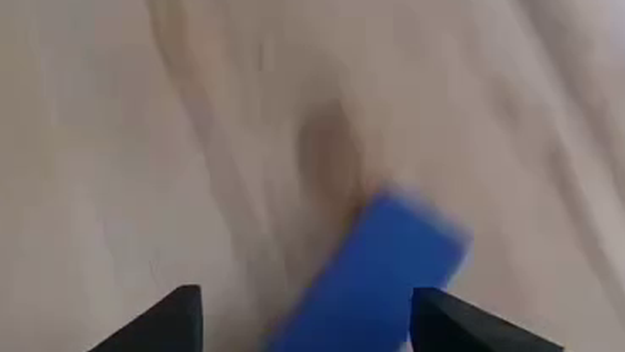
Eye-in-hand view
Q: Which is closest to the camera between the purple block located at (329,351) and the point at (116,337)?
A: point at (116,337)
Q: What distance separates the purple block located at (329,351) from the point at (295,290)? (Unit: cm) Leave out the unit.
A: 1.7
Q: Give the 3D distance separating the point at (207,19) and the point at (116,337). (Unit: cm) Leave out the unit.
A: 10.1
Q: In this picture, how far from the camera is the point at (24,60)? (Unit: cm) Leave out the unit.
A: 14.5
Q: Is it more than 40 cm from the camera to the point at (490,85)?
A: No.
